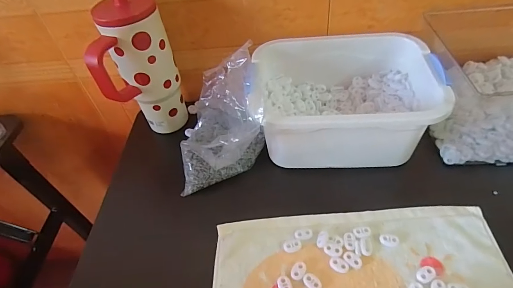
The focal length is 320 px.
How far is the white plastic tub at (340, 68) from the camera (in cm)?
46.8
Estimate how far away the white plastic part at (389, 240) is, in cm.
38.3
